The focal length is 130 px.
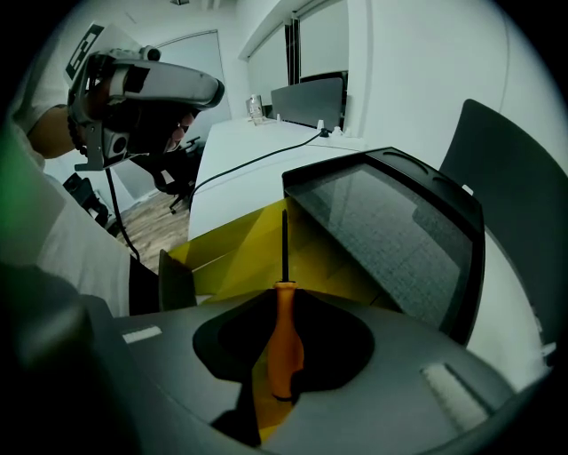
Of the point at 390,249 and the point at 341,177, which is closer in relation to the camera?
the point at 390,249

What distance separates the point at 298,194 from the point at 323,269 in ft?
0.288

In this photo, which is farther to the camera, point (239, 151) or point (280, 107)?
point (280, 107)

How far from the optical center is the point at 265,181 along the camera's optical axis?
10.98 inches

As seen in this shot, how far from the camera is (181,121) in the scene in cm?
9.2

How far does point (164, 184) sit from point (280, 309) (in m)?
1.671

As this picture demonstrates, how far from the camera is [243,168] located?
13.28 inches

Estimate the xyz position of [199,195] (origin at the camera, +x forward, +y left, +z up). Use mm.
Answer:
(265, 192, 64)

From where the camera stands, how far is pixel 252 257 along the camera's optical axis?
0.158m

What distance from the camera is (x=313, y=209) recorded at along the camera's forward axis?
0.406 feet

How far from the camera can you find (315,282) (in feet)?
0.440

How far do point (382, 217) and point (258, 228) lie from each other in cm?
13.6

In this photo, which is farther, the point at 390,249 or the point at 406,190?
the point at 406,190

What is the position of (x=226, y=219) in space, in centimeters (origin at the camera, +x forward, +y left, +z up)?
(20.9, 9.6, 0.8)

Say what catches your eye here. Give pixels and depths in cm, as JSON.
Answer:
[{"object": "open yellow carton", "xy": [256, 244], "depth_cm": 16.8}, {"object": "screwdriver", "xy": [285, 334], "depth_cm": 9.4}, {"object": "black container", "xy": [398, 235], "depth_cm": 9.5}]

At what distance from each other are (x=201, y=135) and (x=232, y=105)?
0.734m

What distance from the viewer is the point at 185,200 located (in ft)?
5.013

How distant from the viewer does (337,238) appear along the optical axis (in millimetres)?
100
